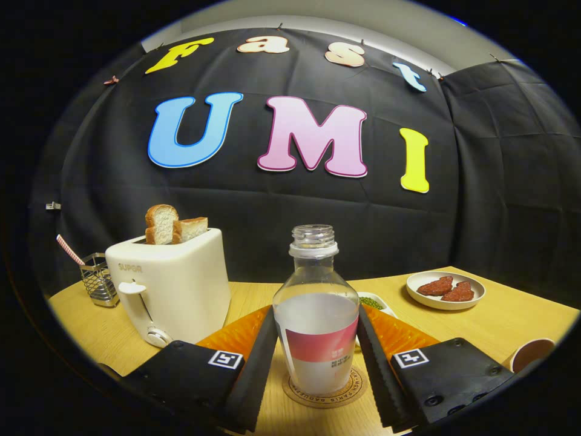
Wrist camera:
The spot at column 193, row 209 is at a depth of 19 inches.
Relative to the camera, the spot at column 393, row 246 sits at a depth of 25 inches.
Between the bottle at pixel column 315, row 314 and the spot at column 428, row 284, the lens is nearest to the bottle at pixel column 315, row 314.
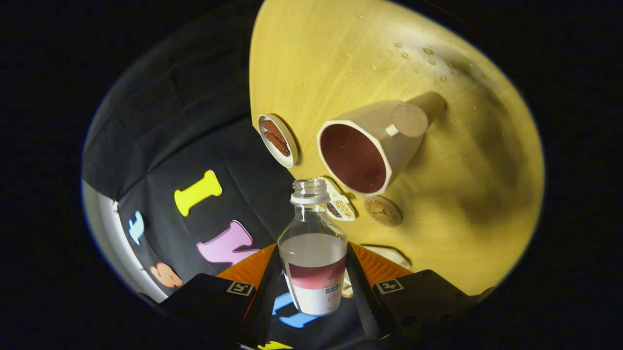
The spot at column 357, row 226 is at a depth of 18 inches.
Relative to the camera, the small white dish at pixel column 278, row 140 sits at a depth of 19 inches.
Between the spot at column 223, row 152 and the small round brown coaster at pixel column 383, row 210, the lens is nearest to the small round brown coaster at pixel column 383, row 210.
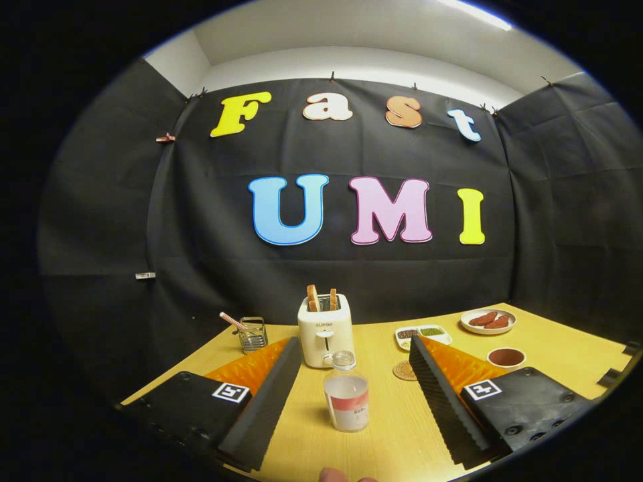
The red-and-white label at pixel column 347, row 394 is at a depth of 8 inches.
Relative to the camera, the round brown cork coaster at pixel column 404, row 369 sits at a depth of 15 inches.
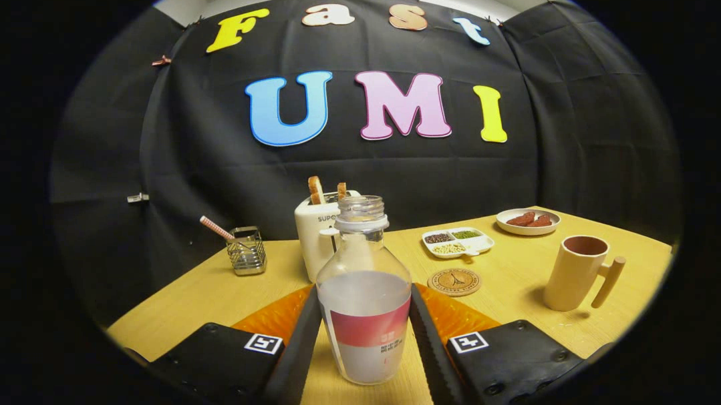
The small plate at pixel column 528, row 221 is at a depth of 19 inches.
Relative to the camera, the bottle at pixel column 364, row 301 sits at a depth of 4 inches.
